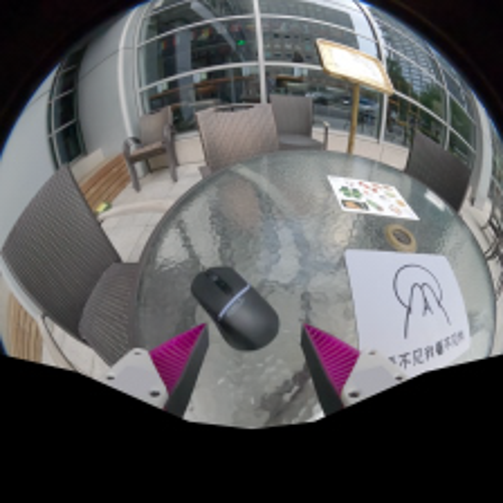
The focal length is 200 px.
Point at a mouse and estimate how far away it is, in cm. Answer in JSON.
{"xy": [248, 322], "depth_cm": 18.5}
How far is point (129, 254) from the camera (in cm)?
137.0
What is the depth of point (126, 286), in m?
0.66
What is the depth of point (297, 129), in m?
1.99
